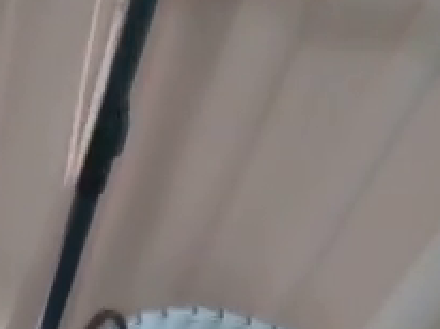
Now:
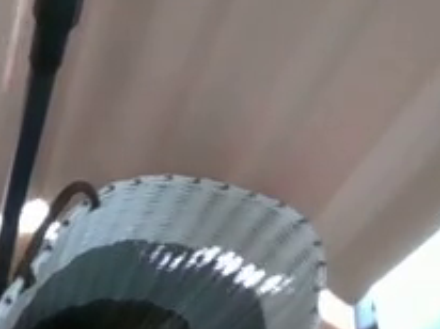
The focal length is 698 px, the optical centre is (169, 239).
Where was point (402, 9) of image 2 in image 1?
[412, 160]
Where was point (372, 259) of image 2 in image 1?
out of view
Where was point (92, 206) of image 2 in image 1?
out of view
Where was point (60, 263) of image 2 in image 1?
out of view
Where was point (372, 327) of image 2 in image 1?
out of view
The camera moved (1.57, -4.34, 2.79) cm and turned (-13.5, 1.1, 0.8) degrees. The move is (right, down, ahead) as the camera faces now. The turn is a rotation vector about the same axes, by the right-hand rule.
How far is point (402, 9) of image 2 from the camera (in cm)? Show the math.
Same point in image 1: (412, 160)
Lens distortion: small
Corrected for the turn = (412, 160) rotated by (13.5, -1.1, -0.8) degrees = (408, -17)
Parallax in y = -17 - 9 = -26 px
Pixels from centre = -17 - 239 = -256 px
Depth = (focal length * move down - pixels from centre * move ahead) / parallax = (698 * (-4.34) - (-256) * 2.79) / (-26) = (-3029.32 - (-714.24)) / (-26) = -2315.08 / (-26) = 89.0 cm
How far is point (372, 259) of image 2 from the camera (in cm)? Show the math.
Same point in image 1: out of view, so can't triangulate
Depth ≈ 123.8 cm
